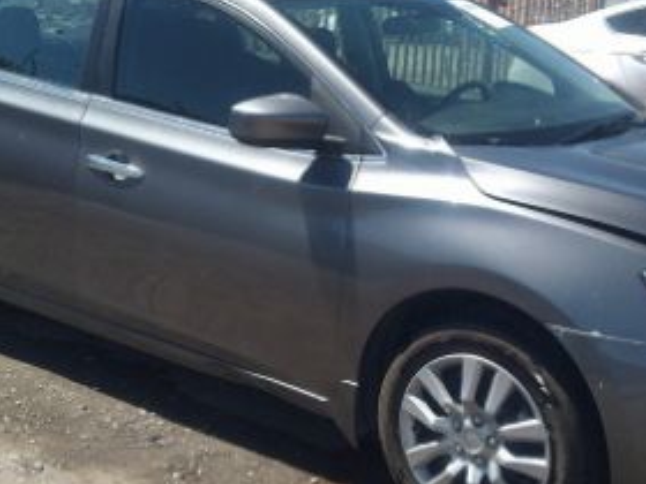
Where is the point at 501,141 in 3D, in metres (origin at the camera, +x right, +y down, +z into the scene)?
(0.55, -0.31, 3.49)

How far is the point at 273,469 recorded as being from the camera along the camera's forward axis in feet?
12.5

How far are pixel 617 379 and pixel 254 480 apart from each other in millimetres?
1345

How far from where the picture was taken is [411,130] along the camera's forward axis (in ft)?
11.3

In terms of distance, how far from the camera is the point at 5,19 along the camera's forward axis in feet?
15.1

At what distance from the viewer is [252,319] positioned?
3644 mm

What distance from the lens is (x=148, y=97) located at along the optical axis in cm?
398

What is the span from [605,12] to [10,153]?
18.8 ft

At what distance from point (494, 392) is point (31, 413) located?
6.24 feet

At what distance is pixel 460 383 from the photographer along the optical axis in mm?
3208

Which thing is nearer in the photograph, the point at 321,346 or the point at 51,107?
the point at 321,346

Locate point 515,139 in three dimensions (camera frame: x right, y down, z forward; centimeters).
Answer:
(60, -32, 354)

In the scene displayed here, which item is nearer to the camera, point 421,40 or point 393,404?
point 393,404

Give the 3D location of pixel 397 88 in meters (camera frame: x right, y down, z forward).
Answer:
(0.24, -0.49, 3.66)

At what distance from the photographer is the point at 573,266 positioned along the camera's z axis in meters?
2.97

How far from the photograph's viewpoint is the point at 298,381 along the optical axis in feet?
11.8

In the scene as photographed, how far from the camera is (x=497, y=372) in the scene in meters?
3.11

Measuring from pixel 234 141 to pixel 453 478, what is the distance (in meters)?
1.25

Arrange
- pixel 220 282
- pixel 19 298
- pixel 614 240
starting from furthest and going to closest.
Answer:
pixel 19 298 → pixel 220 282 → pixel 614 240

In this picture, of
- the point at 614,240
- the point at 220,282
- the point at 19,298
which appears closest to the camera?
the point at 614,240

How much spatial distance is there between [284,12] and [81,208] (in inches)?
39.4

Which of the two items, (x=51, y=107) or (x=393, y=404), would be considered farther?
(x=51, y=107)

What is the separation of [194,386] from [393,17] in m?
1.61
